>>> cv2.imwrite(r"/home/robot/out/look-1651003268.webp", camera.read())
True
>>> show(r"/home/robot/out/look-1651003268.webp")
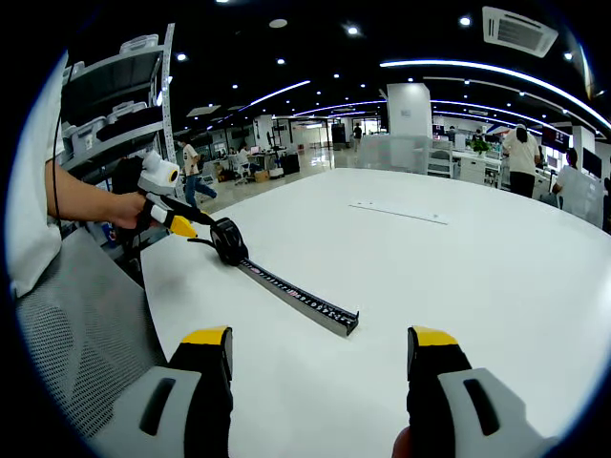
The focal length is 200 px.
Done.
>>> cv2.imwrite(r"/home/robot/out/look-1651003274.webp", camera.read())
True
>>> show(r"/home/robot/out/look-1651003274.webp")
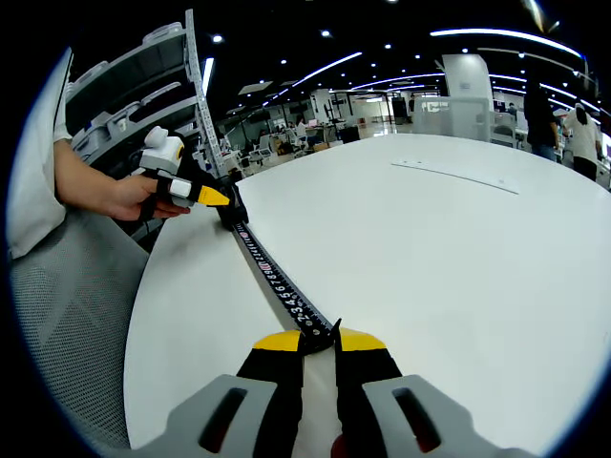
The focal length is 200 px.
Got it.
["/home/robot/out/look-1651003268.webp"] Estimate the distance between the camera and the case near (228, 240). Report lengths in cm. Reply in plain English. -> The case near (228, 240) appears at a camera distance of 35.9 cm.
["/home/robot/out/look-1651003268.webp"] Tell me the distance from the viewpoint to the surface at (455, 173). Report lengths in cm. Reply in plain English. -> The image puts the surface at (455, 173) at a depth of 254.7 cm.
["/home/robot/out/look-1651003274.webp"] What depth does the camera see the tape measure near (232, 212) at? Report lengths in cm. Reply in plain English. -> Looking through the camera, the tape measure near (232, 212) is about 30.3 cm away.
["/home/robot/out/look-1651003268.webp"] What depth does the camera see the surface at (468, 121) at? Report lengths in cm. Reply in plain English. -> From where the picture was taken, the surface at (468, 121) is about 443.6 cm away.
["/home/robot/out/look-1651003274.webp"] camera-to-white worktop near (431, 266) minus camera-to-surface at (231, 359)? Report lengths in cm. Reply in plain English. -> Along the optical axis, the white worktop near (431, 266) lies beyond the surface at (231, 359) by 3.4 cm.
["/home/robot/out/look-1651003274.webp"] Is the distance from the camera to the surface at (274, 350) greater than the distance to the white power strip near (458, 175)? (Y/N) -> N
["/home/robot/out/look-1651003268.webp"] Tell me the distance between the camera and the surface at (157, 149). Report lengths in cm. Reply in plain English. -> The surface at (157, 149) has a depth from the camera of 114.3 cm.
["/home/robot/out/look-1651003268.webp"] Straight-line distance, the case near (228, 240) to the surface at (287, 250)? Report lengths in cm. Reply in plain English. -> distance from the case near (228, 240) to the surface at (287, 250) is roughly 12.1 cm
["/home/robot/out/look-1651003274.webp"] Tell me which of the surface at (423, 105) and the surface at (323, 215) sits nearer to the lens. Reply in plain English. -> Between the surface at (423, 105) and the surface at (323, 215), the one closer to the camera is the surface at (323, 215).
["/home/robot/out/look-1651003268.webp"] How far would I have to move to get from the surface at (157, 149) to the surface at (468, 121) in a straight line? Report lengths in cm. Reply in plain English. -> Measured in 3D, the distance from the surface at (157, 149) to the surface at (468, 121) is 775.0 cm.
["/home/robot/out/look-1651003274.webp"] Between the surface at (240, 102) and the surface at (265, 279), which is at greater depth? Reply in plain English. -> Of the surface at (240, 102) and the surface at (265, 279), the one with the larger depth is the surface at (240, 102).
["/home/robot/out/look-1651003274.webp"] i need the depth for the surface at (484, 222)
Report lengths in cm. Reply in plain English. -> From the look of it, the surface at (484, 222) is 18.2 cm from the camera.
